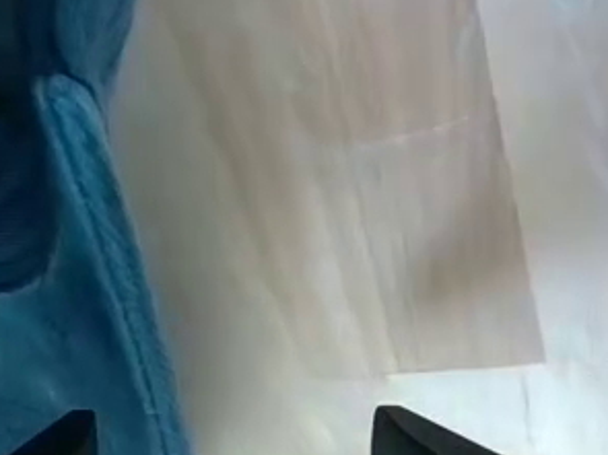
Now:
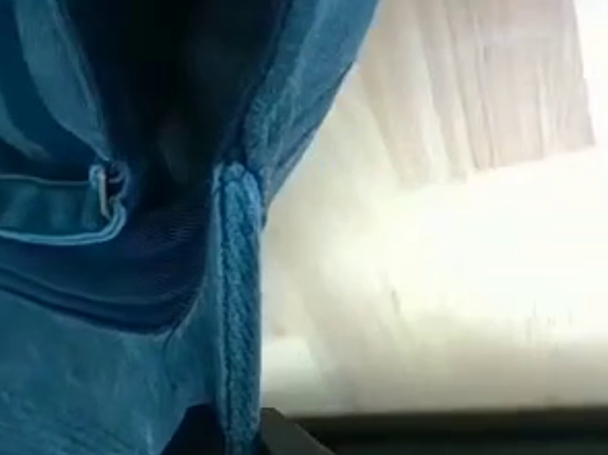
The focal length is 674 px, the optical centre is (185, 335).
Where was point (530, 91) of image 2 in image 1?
[464, 292]
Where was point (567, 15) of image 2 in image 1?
[507, 210]
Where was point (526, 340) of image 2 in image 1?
out of view
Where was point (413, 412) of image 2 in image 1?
out of view
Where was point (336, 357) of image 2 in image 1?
out of view
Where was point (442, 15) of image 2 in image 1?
[350, 194]
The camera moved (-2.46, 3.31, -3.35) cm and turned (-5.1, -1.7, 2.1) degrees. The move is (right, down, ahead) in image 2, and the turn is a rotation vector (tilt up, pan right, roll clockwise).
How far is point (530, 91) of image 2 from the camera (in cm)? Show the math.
Match in image 1: (464, 292)
Lens distortion: small
With the camera's turn undone = (464, 292) rotated by (5.1, 1.7, -2.1) degrees = (488, 219)
Shift in y = 219 - 91 = 128 px
Pixels from centre = 219 - 335 = -116 px
Depth = (focal length * move down - pixels from centre * move ahead) / shift = (674 * 3.31 - (-116) * (-3.35)) / 128 = (2230.94 - 388.6) / 128 = 1842.34 / 128 = 14.4 cm
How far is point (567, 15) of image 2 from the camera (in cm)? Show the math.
Match in image 1: (507, 210)
Lens distortion: small
With the camera's turn undone = (507, 210) rotated by (5.1, 1.7, -2.1) degrees = (533, 132)
Shift in y = 132 - 15 = 117 px
Pixels from centre = 132 - 335 = -203 px
Depth = (focal length * move down - pixels from centre * move ahead) / shift = (674 * 3.31 - (-203) * (-3.35)) / 117 = (2230.94 - 680.05) / 117 = 1550.89 / 117 = 13.3 cm
